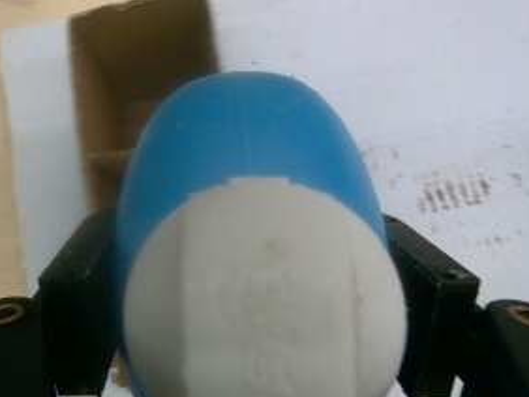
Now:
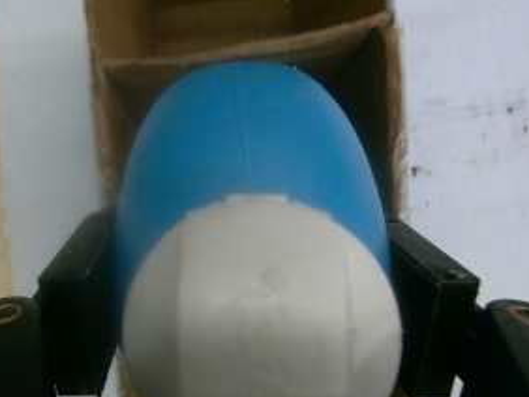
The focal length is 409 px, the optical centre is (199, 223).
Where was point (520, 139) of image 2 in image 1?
[372, 173]
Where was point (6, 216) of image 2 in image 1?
[23, 253]
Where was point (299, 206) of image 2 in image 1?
moved
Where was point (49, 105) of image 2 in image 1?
[52, 173]
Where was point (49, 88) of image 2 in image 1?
[51, 162]
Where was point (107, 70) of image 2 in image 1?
[91, 159]
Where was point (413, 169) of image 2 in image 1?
hidden
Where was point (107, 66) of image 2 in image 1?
[91, 157]
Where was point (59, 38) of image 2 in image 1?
[56, 127]
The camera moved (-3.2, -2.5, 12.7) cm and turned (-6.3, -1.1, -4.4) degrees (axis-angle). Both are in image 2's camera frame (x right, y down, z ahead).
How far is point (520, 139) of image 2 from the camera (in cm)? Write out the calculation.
In image 1: (372, 173)
Lens distortion: small
Corrected for the turn = (372, 173) rotated by (6.3, 1.1, 4.4) degrees = (390, 140)
Parallax in x = 390 - 520 = -130 px
Pixels from centre = 390 - 199 = 191 px
Depth = (focal length · move right - pixels from centre · move ahead) / parallax = (409 · (-3.2) - 191 · 12.7) / (-130) = (-1308.8 - 2425.7) / (-130) = -3734.5 / (-130) = 28.7 cm
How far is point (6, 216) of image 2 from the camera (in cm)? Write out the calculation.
In image 1: (23, 253)
Lens distortion: small
Corrected for the turn = (23, 253) rotated by (6.3, 1.1, 4.4) degrees = (32, 195)
Parallax in x = 32 - 6 = 26 px
Pixels from centre = 32 - 199 = -167 px
Depth = (focal length · move right - pixels from centre · move ahead) / parallax = (409 · (-3.2) - (-167) · 12.7) / 26 = (-1308.8 - (-2120.9)) / 26 = 812.1 / 26 = 31.2 cm
